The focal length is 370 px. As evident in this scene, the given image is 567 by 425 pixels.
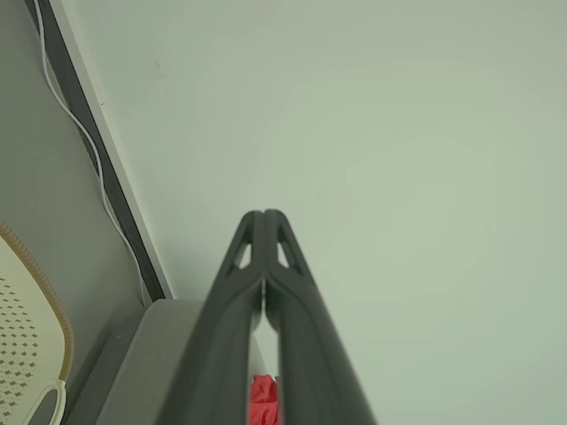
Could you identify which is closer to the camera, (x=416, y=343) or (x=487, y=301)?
(x=487, y=301)

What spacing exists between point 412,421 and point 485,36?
1096mm

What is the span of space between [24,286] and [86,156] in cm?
32.6

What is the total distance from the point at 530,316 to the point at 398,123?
530 mm

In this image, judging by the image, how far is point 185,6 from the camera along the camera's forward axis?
0.48 m

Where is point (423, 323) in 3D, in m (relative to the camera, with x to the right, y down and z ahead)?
(0.309, 0.246, 0.844)

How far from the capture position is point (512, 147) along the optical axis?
0.57 metres

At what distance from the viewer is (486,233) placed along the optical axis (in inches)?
26.60

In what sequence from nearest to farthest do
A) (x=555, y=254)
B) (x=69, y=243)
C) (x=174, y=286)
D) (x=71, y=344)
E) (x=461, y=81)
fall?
(x=71, y=344)
(x=461, y=81)
(x=69, y=243)
(x=555, y=254)
(x=174, y=286)

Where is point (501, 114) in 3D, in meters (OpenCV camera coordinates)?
(0.310, -0.139, 0.540)

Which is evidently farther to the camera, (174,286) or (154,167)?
(174,286)

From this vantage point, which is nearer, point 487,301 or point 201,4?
point 201,4

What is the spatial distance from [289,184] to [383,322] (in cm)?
42.1

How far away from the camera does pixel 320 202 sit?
0.67 metres

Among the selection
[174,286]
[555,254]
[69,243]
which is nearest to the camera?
[69,243]

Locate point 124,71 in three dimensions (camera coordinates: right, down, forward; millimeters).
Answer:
(-249, -223, 547)

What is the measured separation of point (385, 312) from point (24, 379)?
26.93 inches

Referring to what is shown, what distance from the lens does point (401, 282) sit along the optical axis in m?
0.78

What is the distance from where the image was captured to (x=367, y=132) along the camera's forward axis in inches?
22.75

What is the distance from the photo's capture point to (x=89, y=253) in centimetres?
64.5

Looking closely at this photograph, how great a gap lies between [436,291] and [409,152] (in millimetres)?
336

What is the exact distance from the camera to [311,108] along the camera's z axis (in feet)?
1.85

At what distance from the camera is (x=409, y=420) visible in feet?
3.75
